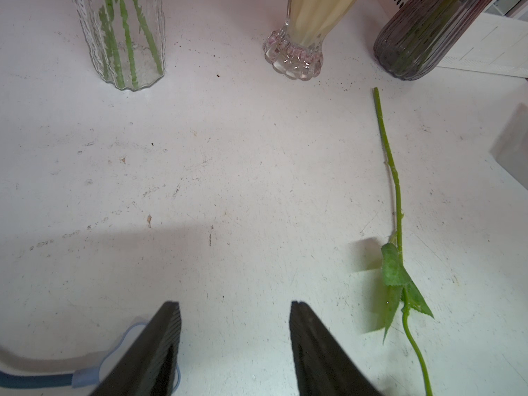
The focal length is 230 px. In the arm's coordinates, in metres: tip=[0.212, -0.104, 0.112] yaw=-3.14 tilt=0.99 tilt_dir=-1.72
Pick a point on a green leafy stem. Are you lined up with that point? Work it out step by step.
Green leafy stem: pixel (403, 290)
Going straight down, the gripper lands at: (203, 317)
Error right in the picture ≈ 0.182 m
Error up in the picture ≈ 0.022 m
Picture right, in the arm's axes = (cos(yaw), sin(yaw)) = (cos(-3.14), sin(-3.14)) = (-1.000, -0.002)
Picture up, in the arm's axes = (-sin(yaw), cos(yaw)) = (0.002, -1.000)
Move = error right · picture right + error up · picture up = 0.182 · (-1.000, -0.002) + 0.022 · (0.002, -1.000) = (-0.182, -0.022) m
Goal = tip + move = (0.212, -0.104) + (-0.182, -0.022) = (0.030, -0.126) m
Distance to move = √((-0.182)² + (-0.022)²) = 0.183 m
Lined up (within 0.02 m)? 0.183 ≥ 0.02, so no
